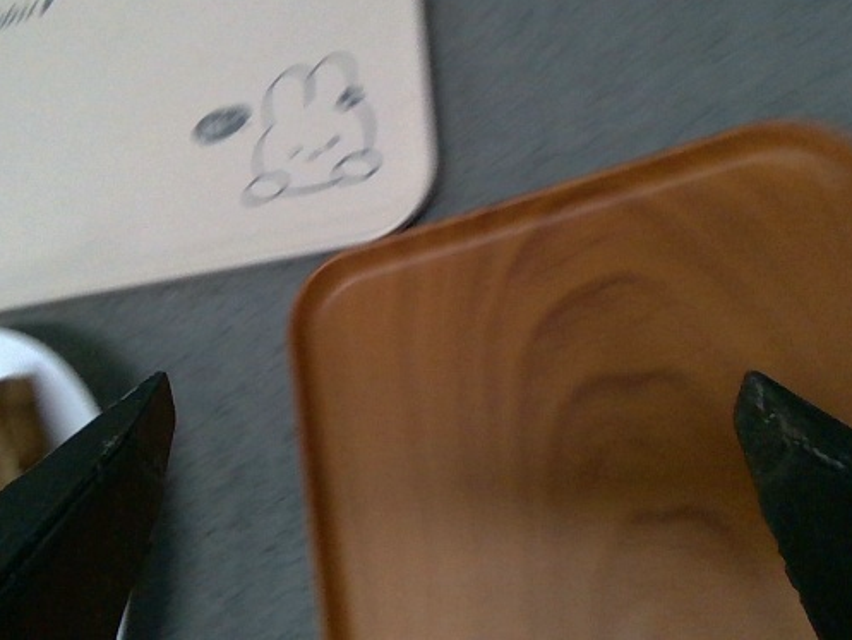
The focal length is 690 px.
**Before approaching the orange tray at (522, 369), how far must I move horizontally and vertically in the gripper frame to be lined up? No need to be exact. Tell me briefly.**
Shift 42 millimetres to the right and 97 millimetres down.

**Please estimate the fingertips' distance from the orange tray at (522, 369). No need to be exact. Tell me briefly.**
The orange tray at (522, 369) is 157 millimetres away.

